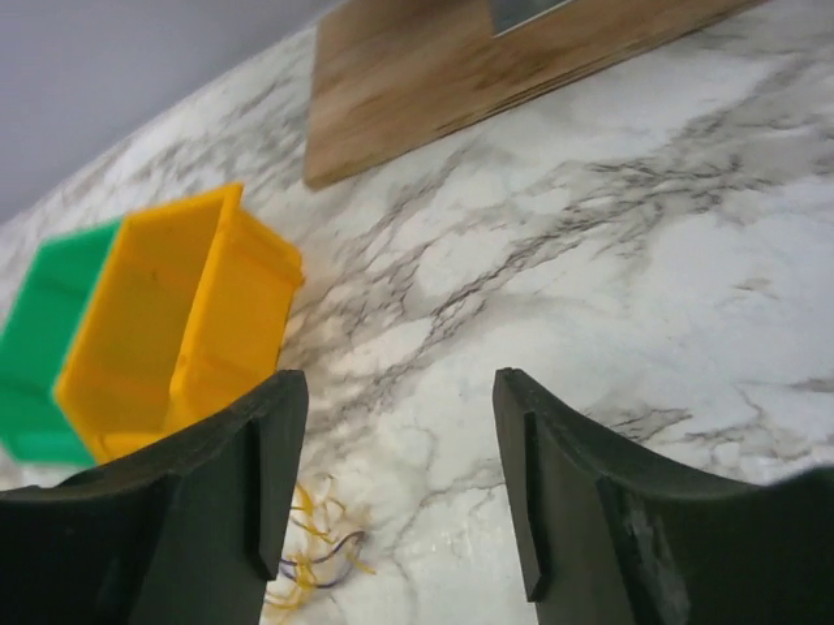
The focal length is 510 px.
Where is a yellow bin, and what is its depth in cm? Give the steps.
Position in the image: (196, 305)
Opposite edges: (55, 393), (282, 239)
Span in pixels = sqrt((282 - 55)^2 + (393 - 239)^2) = 274 px
Physical span ≈ 17.5 cm
Depth = focal length * physical span / span in pixels = 510 * 17.5 / 274 = 32.6 cm
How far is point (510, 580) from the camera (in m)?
0.229
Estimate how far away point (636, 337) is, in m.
0.246
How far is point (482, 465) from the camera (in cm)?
25.6
